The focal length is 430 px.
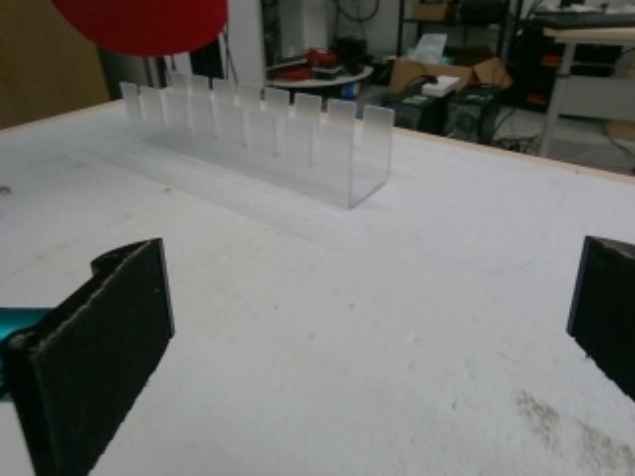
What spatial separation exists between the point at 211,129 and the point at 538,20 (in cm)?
126.9

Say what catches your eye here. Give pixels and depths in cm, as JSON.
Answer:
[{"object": "rack", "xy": [270, 133], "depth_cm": 36.9}, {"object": "cap", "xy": [141, 22], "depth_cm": 35.1}]

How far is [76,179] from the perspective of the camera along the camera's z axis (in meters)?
0.42

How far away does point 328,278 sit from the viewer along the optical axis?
27.9cm

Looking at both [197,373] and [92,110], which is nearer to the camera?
[197,373]

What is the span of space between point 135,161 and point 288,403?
1.129ft

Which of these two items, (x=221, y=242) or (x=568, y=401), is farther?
(x=221, y=242)

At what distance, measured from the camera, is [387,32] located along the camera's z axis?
328.5 cm

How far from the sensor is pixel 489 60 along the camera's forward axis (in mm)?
2528

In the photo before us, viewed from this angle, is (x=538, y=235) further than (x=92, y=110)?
No

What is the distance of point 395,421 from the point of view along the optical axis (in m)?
0.19

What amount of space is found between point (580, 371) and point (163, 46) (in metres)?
0.38

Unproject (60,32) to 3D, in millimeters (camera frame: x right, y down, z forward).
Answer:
(-1079, -864, 1813)

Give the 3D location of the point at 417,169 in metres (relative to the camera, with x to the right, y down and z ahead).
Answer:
(0.097, -0.066, 0.415)

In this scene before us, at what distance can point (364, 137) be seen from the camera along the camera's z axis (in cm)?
38.0

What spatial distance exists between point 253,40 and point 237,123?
7.601 ft

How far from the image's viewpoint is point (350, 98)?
9.761 ft

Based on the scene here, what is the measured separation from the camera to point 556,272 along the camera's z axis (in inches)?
10.90
